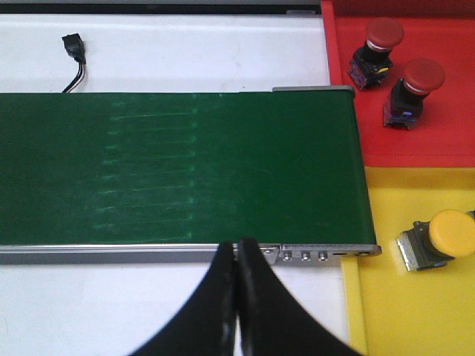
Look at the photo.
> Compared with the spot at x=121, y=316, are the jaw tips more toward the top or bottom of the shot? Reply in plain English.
The jaw tips are closer to the top edge than the spot at x=121, y=316.
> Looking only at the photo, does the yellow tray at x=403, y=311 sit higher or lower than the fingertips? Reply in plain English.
The yellow tray at x=403, y=311 is lower in the photo.
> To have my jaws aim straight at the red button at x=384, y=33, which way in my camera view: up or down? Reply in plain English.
Shift up, then it points at the red button at x=384, y=33.
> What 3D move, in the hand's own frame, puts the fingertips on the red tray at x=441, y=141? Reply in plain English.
The TCP reaches the red tray at x=441, y=141 after a tool-frame translation of 22.0 cm to the right, 4.1 cm down and 29.1 cm forward.
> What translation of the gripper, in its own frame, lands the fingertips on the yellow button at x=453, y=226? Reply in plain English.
In the end effector's own frame, reaching the yellow button at x=453, y=226 takes a move of 16.5 cm to the right, 7.1 cm down and 15.6 cm forward.
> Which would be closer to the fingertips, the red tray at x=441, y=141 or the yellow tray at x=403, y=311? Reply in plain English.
The nearer one: the yellow tray.
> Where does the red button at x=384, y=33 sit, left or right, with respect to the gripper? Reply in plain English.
Confirmed: right.
